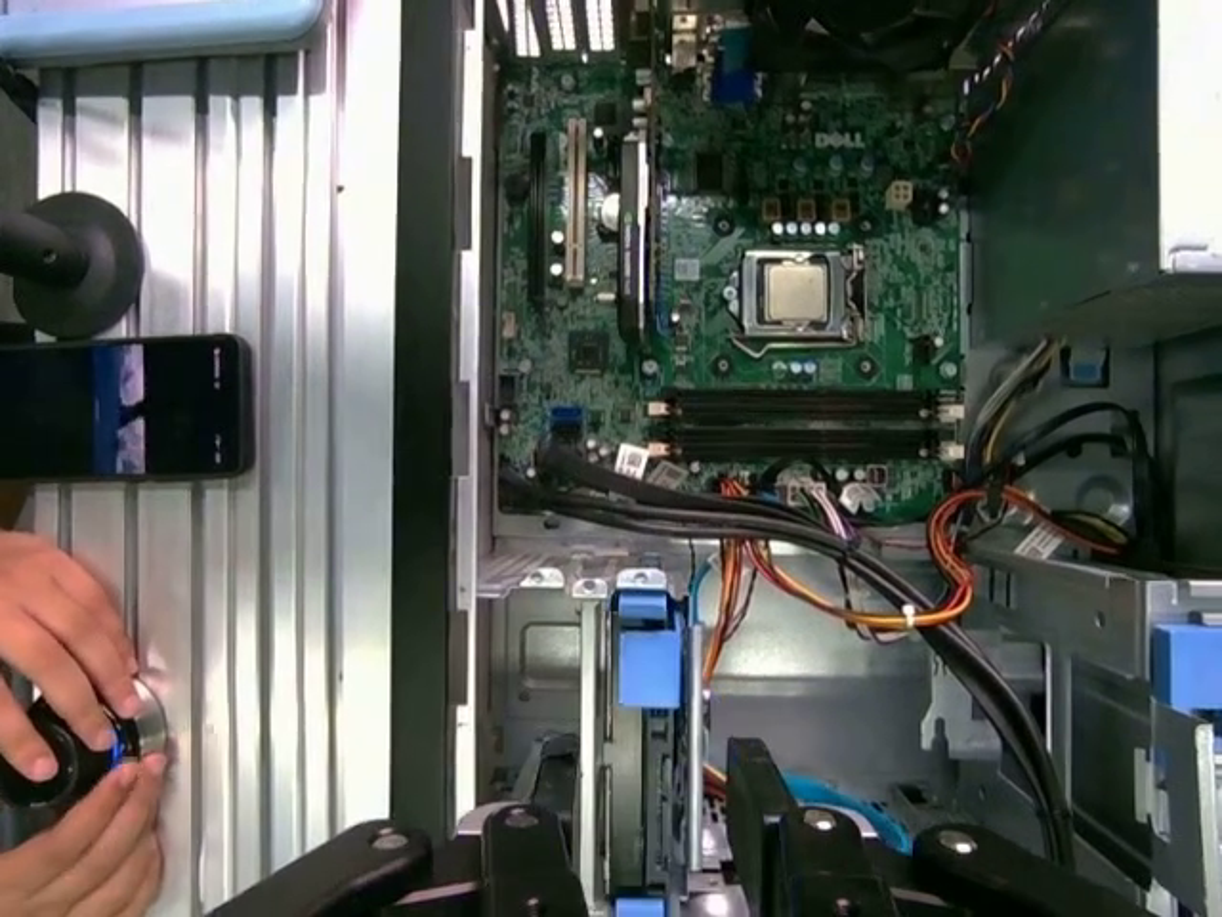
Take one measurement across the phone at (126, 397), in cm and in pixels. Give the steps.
Physical span ≈ 7.6 cm
Opposite edges: (126, 341), (128, 479)
Apparent span = sqrt((128 - 126)^2 + (479 - 341)^2) = 138 px
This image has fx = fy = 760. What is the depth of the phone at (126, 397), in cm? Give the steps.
Distance = focal length * physical span / apparent span = 760 * 7.6 / 138 = 41.9 cm
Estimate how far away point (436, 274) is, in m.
0.247
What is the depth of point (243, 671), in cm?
42.4
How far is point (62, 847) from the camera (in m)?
0.371
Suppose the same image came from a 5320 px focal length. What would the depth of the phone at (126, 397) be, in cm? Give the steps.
Distance = focal length * physical span / apparent span = 5320 * 7.6 / 138 = 293.0 cm
